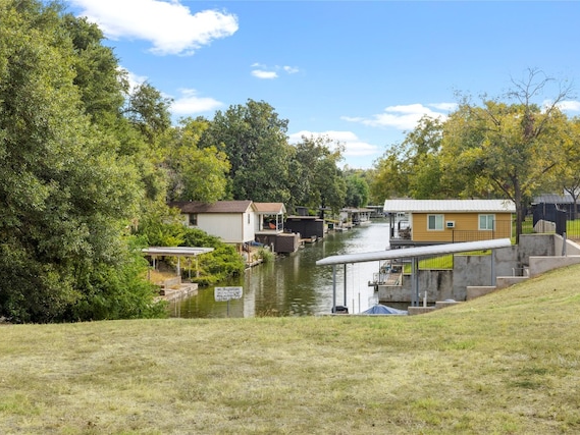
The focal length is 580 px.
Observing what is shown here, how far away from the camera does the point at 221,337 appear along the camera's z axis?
1083cm

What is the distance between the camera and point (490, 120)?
128 feet

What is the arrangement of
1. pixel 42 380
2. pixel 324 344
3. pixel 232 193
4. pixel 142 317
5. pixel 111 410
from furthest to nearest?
pixel 232 193 > pixel 142 317 > pixel 324 344 > pixel 42 380 > pixel 111 410

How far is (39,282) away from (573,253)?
65.8ft

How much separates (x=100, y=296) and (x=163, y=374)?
13.9 metres

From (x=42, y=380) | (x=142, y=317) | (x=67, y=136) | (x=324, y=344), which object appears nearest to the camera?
(x=42, y=380)

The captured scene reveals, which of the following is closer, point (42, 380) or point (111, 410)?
point (111, 410)

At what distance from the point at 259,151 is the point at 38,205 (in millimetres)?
53903

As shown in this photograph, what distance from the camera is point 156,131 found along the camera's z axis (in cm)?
3923

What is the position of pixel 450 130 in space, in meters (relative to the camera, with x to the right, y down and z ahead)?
(13.29, -7.20, 48.49)

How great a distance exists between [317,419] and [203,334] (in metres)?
5.14

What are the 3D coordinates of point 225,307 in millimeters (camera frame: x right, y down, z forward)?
(-3555, 4965, 32316)

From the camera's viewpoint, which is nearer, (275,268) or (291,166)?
(275,268)

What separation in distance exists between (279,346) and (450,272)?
22192 mm

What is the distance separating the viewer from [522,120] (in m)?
36.6

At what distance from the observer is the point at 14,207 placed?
16897 mm

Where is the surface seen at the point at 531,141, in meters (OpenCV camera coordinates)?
(14.70, -4.65, 35.52)

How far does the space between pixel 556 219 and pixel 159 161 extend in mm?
28420

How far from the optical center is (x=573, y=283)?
54.6ft

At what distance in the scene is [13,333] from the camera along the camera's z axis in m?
11.8

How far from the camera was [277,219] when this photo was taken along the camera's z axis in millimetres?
62657

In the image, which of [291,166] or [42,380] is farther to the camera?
[291,166]

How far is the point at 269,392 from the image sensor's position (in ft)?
24.4
